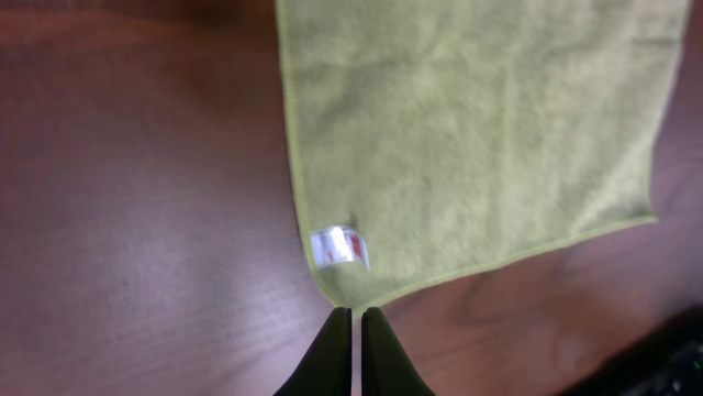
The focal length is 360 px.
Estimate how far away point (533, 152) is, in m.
0.255
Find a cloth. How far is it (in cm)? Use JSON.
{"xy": [475, 106], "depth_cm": 22.7}
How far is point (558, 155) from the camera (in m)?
0.264
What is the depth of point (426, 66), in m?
0.207
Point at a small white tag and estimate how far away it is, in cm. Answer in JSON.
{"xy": [337, 241], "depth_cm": 22.0}
